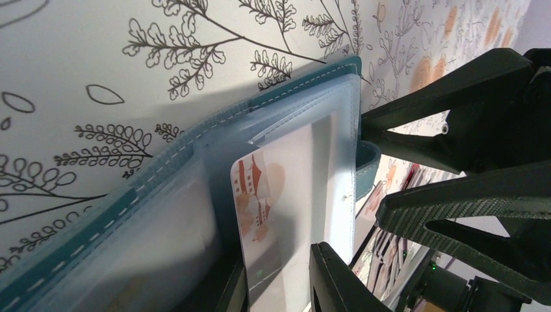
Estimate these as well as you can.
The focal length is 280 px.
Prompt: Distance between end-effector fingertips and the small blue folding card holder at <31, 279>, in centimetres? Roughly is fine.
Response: 7cm

